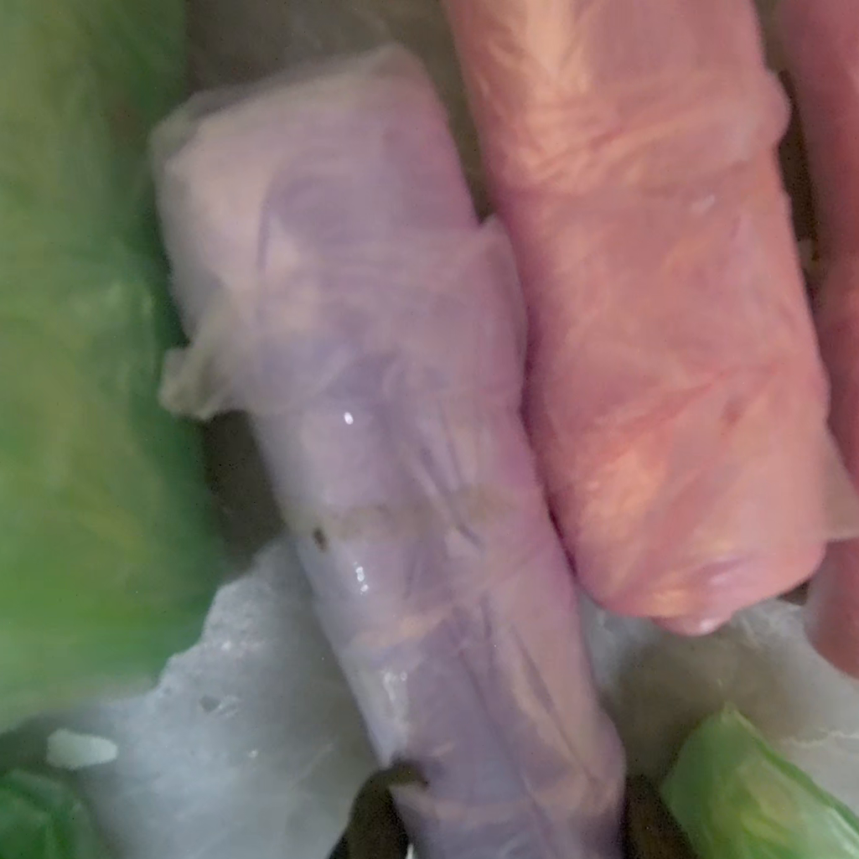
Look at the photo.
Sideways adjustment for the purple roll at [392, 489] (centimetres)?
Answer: That's 1.3 cm left.
